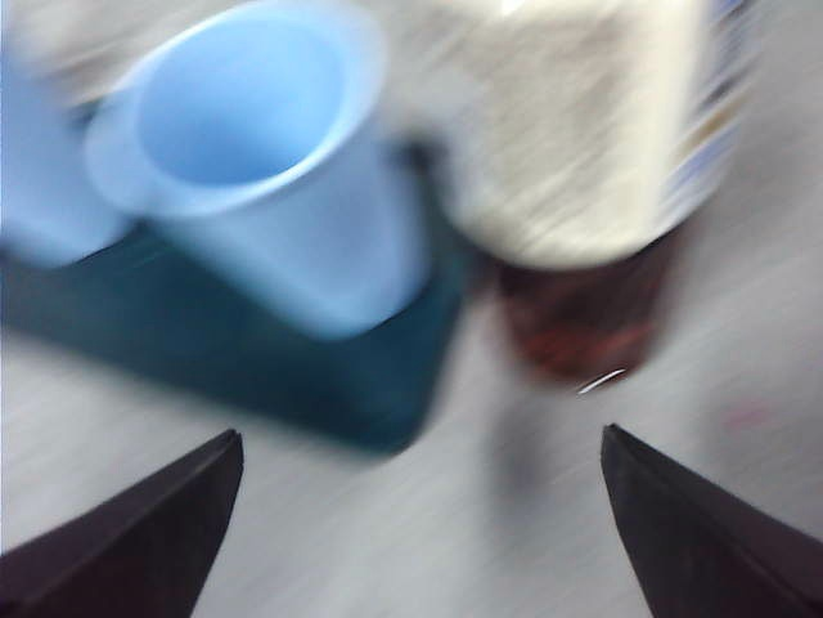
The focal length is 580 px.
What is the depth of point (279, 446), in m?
0.236
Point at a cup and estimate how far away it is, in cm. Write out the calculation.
Pixel: (235, 140)
Opposite edges: (155, 50), (424, 236)
Apparent size = sqrt((424 - 155)^2 + (236 - 50)^2) = 327 px
Physical size: about 12.7 cm
Depth = focal length * physical size / apparent size = 580 * 12.7 / 327 = 22.5 cm
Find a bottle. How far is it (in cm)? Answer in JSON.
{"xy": [587, 115], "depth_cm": 10.2}
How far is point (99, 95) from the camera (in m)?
0.369
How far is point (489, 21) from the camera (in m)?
0.090
